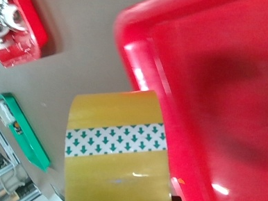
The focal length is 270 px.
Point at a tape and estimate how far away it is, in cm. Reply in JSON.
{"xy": [116, 187], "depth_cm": 12.8}
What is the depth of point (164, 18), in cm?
24.1
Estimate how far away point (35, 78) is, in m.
0.652
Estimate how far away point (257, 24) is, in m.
0.194
